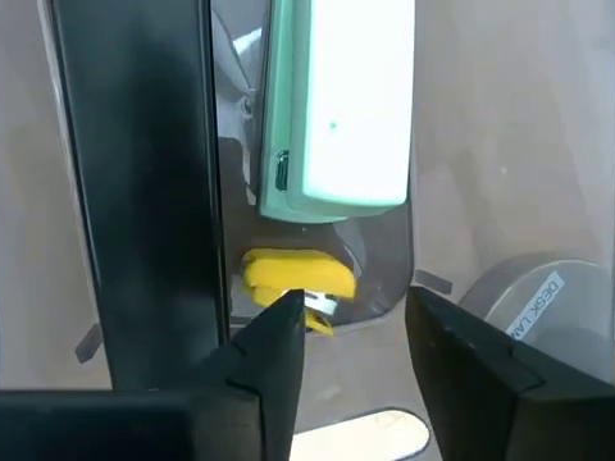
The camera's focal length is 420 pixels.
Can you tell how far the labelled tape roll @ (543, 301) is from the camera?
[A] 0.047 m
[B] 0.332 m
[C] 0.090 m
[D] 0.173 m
D
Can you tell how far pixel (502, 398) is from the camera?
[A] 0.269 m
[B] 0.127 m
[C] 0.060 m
C
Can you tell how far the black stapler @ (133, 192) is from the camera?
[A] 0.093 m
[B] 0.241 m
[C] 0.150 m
A
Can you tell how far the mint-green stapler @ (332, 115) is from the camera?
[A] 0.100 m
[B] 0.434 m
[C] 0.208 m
A
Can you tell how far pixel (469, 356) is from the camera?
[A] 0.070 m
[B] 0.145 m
A
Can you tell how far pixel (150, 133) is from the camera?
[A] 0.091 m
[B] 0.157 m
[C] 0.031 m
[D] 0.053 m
A
